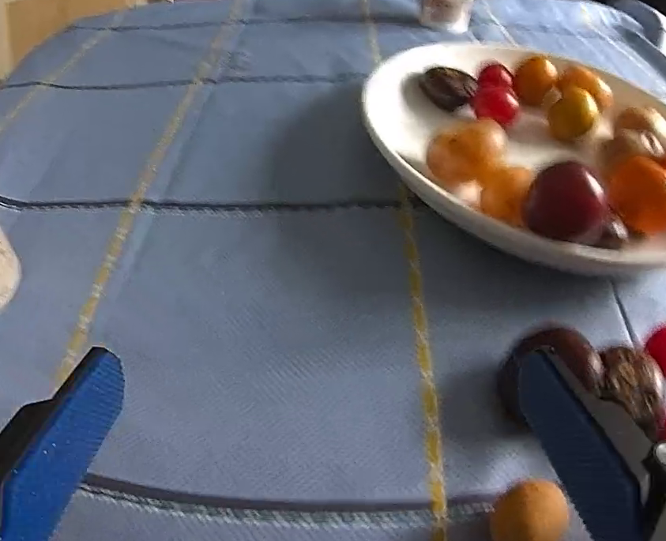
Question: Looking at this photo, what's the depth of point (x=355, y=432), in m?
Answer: Point (x=355, y=432) sits about 0.18 m away.

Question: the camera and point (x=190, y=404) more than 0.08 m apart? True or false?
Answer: True

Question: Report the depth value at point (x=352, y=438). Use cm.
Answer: I'd say 18 cm.

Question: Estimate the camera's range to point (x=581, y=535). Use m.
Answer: Estimated at 0.15 m.

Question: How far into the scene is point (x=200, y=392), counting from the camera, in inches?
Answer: About 8 in.

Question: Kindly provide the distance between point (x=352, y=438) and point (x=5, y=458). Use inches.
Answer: I'd say 5 in.

